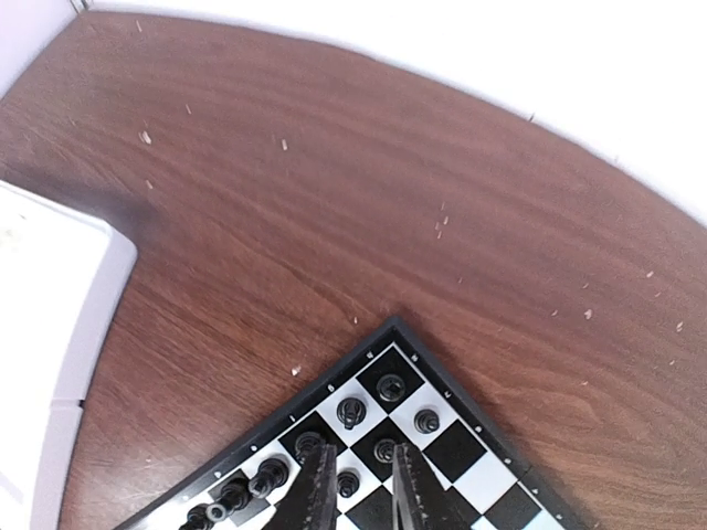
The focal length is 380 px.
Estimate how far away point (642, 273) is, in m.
0.266
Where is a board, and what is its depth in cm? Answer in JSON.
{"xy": [497, 491], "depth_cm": 19.9}
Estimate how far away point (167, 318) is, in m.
0.249
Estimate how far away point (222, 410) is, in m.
0.230
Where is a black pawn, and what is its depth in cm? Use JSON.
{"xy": [351, 409], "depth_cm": 21.5}
